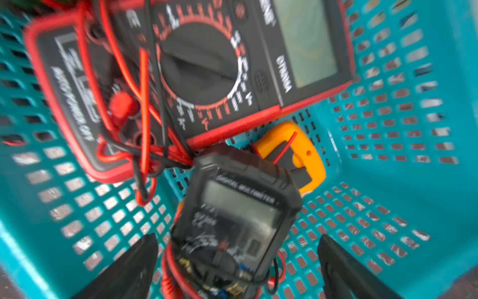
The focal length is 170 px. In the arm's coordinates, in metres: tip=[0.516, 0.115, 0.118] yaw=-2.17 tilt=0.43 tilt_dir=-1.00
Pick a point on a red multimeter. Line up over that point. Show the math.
Red multimeter: at (207, 64)
Going straight down, the gripper lands at: (235, 243)
Gap right in the picture ≈ -0.016 m
Gap up in the picture ≈ 0.093 m
Picture right, in the arm's axes = (cos(yaw), sin(yaw)) = (cos(-2.17), sin(-2.17)) = (-0.564, -0.826)
Picture up, in the arm's axes = (-sin(yaw), cos(yaw)) = (0.826, -0.564)
Move = gap right × picture right + gap up × picture up = -0.016 × (-0.564, -0.826) + 0.093 × (0.826, -0.564) = (0.086, -0.039) m
Target = tip + move = (0.516, 0.115) + (0.086, -0.039) = (0.602, 0.076) m
Length of the move = √(0.086² + (-0.039)²) = 0.094 m
Lined up before moving (within 0.02 m)? 0.094 ≥ 0.02, so no
